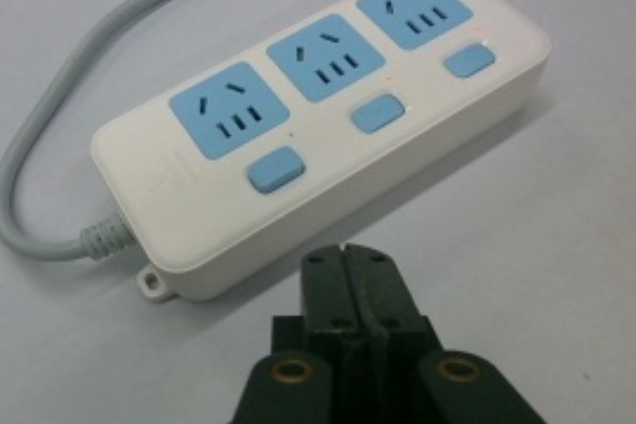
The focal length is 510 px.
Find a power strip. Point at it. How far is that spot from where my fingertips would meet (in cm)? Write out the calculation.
Where the fingertips would meet: pixel (345, 286), depth ≈ 11.4 cm
Power strip: pixel (250, 156), depth ≈ 17.4 cm
Ahead = object depth - fingertip depth = 17.4 - 11.4 = 6.0 cm
Right of the fingertips ≈ -2.7 cm
Down from the fingertips ≈ -4.0 cm
Total distance = √(ahead² + right² + down²) = √(6.0² + (-2.7)² + (-4.0)²) = 7.7 cm
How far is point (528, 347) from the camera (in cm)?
17.2
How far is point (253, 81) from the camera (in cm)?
18.8
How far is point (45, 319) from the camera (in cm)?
18.5
